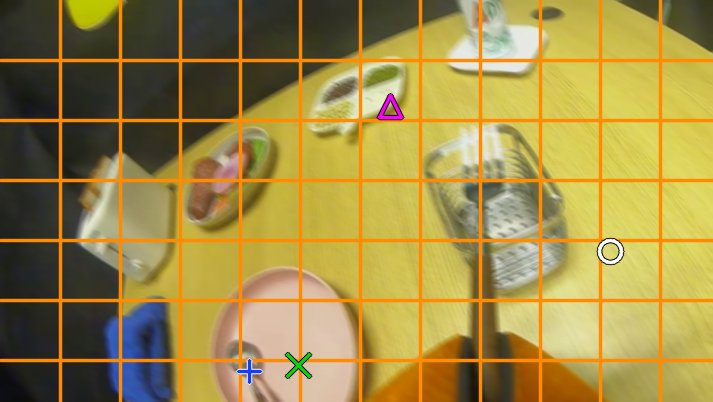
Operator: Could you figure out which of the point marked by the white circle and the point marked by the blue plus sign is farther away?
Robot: the point marked by the blue plus sign
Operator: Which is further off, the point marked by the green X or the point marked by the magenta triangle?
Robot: the point marked by the magenta triangle
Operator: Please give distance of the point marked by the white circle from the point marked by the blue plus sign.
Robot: 37.3 cm
